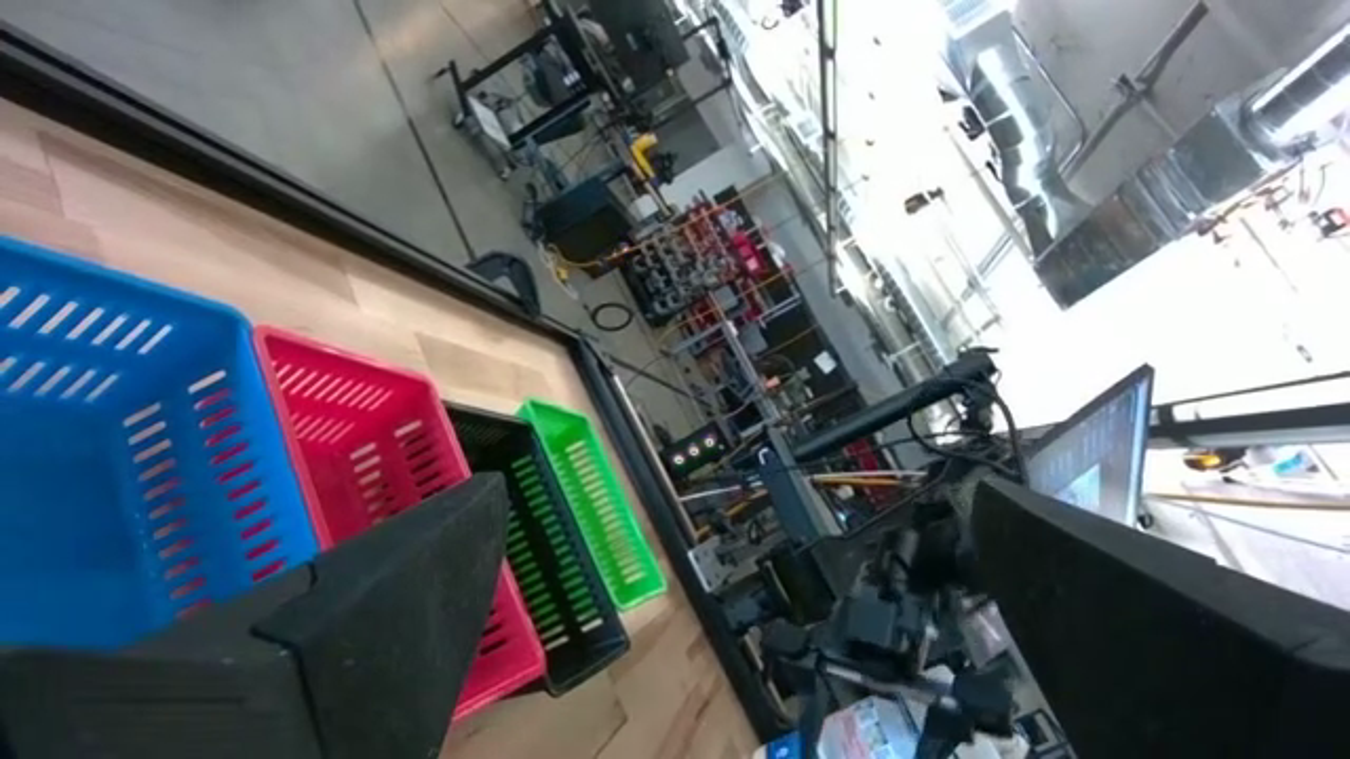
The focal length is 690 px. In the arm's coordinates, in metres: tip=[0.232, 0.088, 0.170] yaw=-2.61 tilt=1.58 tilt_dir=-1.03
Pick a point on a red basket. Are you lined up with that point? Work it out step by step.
Red basket: at (376, 454)
Where the gripper would land if lowered straight down: below the image
Error right in the image ≈ -0.005 m
Error up in the image ≈ 0.212 m
Image right, in the arm's axes = (cos(yaw), sin(yaw)) = (cos(-2.61), sin(-2.61)) = (-0.862, -0.507)
Image up, in the arm's axes = (-sin(yaw), cos(yaw)) = (0.507, -0.862)
Move = error right · image right + error up · image up = -0.005 · (-0.862, -0.507) + 0.212 · (0.507, -0.862) = (0.112, -0.180) m
Target = tip + move = (0.232, 0.088) + (0.112, -0.180) = (0.344, -0.092) m
Distance to move = √(0.112² + (-0.180)²) = 0.212 m
Lined up (within 0.02 m)? 0.212 ≥ 0.02, so no
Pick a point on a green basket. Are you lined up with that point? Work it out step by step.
Green basket: at (621, 551)
Where the gripper would land if lowered straight down: below the image
Error right in the image ≈ 0.174 m
Error up in the image ≈ 0.350 m
Image right, in the arm's axes = (cos(yaw), sin(yaw)) = (cos(-2.61), sin(-2.61)) = (-0.862, -0.507)
Image up, in the arm's axes = (-sin(yaw), cos(yaw)) = (0.507, -0.862)
Move = error right · image right + error up · image up = 0.174 · (-0.862, -0.507) + 0.350 · (0.507, -0.862) = (0.027, -0.390) m
Target = tip + move = (0.232, 0.088) + (0.027, -0.390) = (0.259, -0.302) m
Distance to move = √(0.027² + (-0.390)²) = 0.391 m
Lined up (within 0.02 m)? 0.391 ≥ 0.02, so no
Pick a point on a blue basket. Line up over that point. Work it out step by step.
Blue basket: at (152, 502)
Where the gripper would land if lowered straight down: below the image
Error right in the image ≈ -0.046 m
Error up in the image ≈ 0.111 m
Image right, in the arm's axes = (cos(yaw), sin(yaw)) = (cos(-2.61), sin(-2.61)) = (-0.862, -0.507)
Image up, in the arm's axes = (-sin(yaw), cos(yaw)) = (0.507, -0.862)
Move = error right · image right + error up · image up = -0.046 · (-0.862, -0.507) + 0.111 · (0.507, -0.862) = (0.096, -0.072) m
Target = tip + move = (0.232, 0.088) + (0.096, -0.072) = (0.328, 0.016) m
Distance to move = √(0.096² + (-0.072)²) = 0.120 m
Lined up before the move (within 0.02 m)? 0.120 ≥ 0.02, so no
